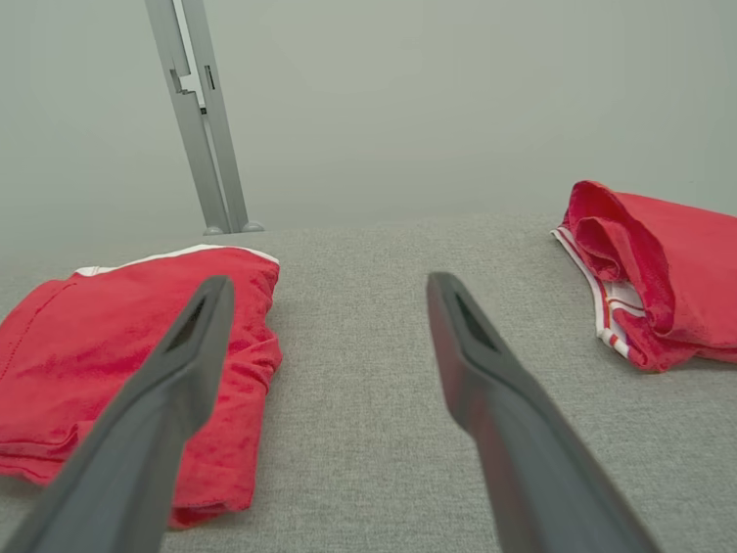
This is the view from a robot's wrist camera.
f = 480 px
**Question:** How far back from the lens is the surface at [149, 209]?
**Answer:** Roughly 0.794 m.

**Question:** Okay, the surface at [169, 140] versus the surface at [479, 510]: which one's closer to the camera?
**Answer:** The nearer one is the surface at [479, 510].

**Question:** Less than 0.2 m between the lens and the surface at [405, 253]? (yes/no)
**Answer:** No

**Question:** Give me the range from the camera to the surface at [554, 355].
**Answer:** It's 0.302 m away.

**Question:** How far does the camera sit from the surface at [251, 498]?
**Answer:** The surface at [251, 498] sits about 0.217 m away.

